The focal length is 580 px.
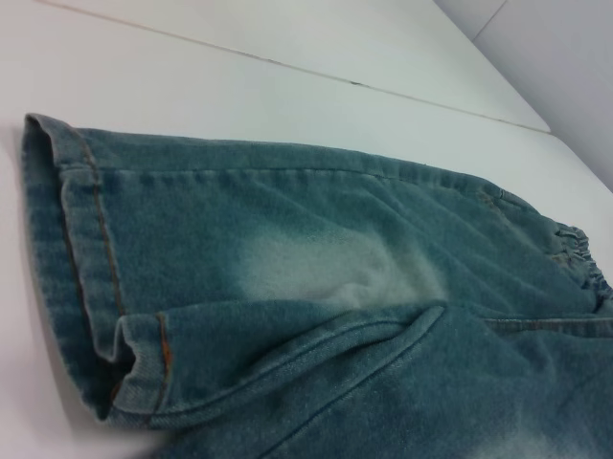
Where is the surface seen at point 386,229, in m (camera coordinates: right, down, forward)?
(0.060, -0.002, 0.406)

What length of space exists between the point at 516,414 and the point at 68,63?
329 millimetres

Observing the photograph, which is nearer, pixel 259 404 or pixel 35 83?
pixel 259 404

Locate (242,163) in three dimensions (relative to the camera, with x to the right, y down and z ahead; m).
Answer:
(-0.036, -0.043, 0.366)

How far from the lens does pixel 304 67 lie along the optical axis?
0.541m

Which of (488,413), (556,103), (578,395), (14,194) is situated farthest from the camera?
(556,103)

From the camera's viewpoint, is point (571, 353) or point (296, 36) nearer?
point (571, 353)

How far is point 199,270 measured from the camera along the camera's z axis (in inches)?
11.44

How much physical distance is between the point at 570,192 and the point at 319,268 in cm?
52.2

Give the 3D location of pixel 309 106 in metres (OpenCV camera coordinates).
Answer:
(0.008, -0.107, 0.493)

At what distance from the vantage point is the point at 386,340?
0.962 feet

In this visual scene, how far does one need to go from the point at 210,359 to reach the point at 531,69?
0.907 m

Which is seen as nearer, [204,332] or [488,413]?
[204,332]

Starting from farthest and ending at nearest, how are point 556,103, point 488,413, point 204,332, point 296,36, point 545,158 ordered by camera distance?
point 556,103 → point 545,158 → point 296,36 → point 488,413 → point 204,332

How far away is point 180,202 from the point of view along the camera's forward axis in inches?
12.39

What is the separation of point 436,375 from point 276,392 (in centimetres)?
10.3

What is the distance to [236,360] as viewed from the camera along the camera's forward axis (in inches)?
9.76

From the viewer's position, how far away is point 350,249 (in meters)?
0.370

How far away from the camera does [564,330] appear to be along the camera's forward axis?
1.392 ft

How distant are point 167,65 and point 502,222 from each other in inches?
12.00

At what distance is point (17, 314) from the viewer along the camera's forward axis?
0.229 metres

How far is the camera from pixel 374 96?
594mm

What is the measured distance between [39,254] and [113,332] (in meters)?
0.047
